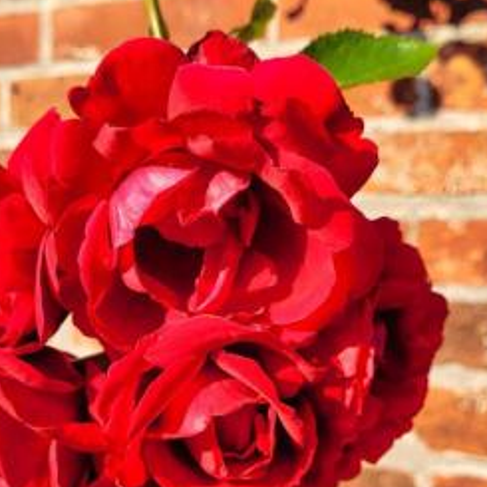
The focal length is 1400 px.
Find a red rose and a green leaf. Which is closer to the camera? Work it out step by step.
Red rose: pixel (201, 193), depth ≈ 37.4 cm
Green leaf: pixel (370, 56), depth ≈ 44.9 cm
Comparison: 37.4 < 44.9
Answer: red rose
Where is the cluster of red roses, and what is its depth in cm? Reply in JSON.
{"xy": [167, 313], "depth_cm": 38.6}
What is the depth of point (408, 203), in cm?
64.8
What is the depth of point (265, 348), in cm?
37.8
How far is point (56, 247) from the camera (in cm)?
37.9
